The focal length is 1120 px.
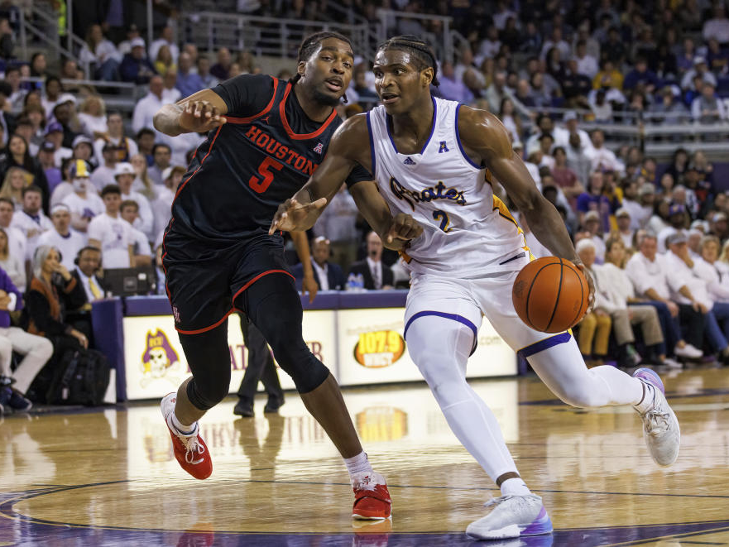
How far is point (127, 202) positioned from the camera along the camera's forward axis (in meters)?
12.1

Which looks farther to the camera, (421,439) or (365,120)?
(421,439)

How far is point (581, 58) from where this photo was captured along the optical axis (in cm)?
2181

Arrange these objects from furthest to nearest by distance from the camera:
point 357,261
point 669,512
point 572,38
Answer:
point 572,38 → point 357,261 → point 669,512

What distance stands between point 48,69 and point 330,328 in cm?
718

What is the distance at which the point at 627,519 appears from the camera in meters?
4.07

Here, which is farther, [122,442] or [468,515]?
[122,442]

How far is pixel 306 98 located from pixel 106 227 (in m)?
7.17

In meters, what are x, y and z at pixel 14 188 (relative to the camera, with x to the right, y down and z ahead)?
(-3.69, -0.90, 11.82)

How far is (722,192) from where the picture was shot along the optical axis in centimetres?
1885

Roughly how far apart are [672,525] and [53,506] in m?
2.62

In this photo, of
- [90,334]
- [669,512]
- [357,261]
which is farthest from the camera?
[357,261]

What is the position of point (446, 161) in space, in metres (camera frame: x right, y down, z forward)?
(0.33, -0.45, 4.50)

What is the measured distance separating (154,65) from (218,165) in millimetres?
11536

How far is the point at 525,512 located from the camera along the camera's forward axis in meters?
3.87

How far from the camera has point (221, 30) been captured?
18.9 meters

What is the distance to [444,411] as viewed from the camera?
4228 mm

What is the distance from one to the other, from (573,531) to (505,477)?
317 millimetres

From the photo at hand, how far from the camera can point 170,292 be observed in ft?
17.2

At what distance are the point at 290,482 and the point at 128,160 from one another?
28.8 feet

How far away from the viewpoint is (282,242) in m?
5.29

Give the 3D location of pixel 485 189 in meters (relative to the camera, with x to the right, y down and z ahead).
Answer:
(0.50, -0.35, 4.62)

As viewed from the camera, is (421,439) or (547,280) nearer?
(547,280)
